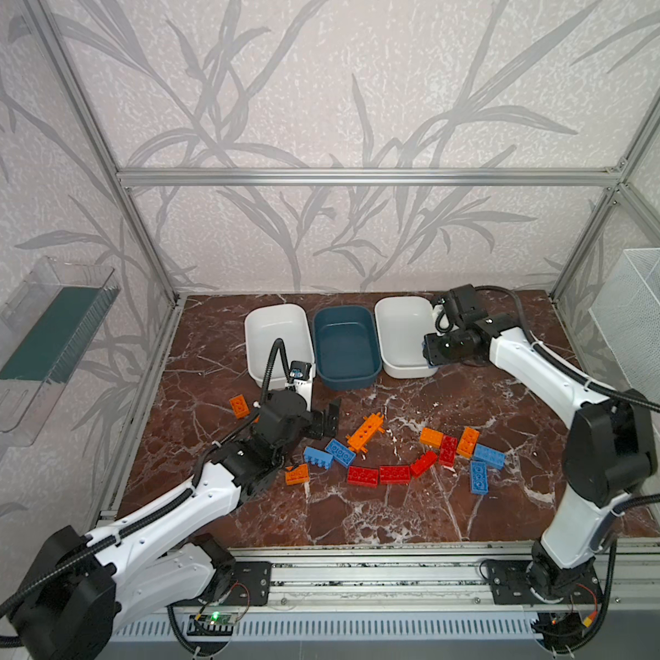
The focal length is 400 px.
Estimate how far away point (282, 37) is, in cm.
76.6
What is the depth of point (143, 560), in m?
0.454
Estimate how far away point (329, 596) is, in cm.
74.3
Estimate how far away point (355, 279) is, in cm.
123.6
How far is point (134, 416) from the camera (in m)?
1.022
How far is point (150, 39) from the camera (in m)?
0.764
